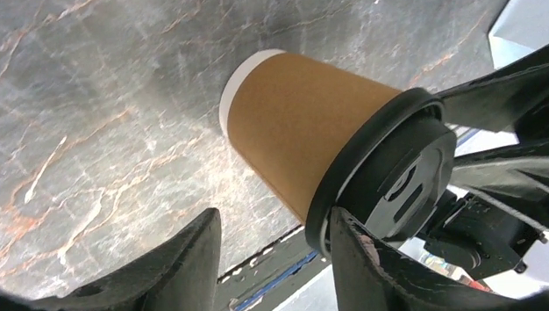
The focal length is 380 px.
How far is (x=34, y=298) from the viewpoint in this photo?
19.0 cm

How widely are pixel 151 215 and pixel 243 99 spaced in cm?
8.6

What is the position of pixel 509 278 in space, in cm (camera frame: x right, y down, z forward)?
(23.0, 12.0, 36.2)

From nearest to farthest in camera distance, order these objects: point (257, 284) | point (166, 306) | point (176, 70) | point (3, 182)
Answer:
point (166, 306) → point (3, 182) → point (176, 70) → point (257, 284)

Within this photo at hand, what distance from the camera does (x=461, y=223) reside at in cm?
38.5

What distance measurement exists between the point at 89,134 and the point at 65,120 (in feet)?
0.042

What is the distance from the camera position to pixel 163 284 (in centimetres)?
7.7

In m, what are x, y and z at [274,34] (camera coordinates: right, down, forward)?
(0.000, -0.065, 0.208)

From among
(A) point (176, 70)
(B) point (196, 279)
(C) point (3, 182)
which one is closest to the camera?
(B) point (196, 279)

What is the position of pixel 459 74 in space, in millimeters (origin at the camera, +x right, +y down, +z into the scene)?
(211, -92, 430)

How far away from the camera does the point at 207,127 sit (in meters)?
0.210

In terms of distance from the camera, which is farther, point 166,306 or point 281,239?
point 281,239

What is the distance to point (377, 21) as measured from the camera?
0.266 meters

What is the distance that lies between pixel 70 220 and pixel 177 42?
0.099 metres

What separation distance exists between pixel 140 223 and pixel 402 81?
9.95 inches

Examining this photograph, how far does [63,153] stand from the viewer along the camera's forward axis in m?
0.161

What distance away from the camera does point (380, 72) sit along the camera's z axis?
1.005 ft

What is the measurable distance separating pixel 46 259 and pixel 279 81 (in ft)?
0.467

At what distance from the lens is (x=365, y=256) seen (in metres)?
0.093

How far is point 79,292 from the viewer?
0.241 ft

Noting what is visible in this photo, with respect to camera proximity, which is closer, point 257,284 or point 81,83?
point 81,83

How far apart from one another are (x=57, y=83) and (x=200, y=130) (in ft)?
0.252

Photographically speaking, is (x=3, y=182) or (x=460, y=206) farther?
(x=460, y=206)
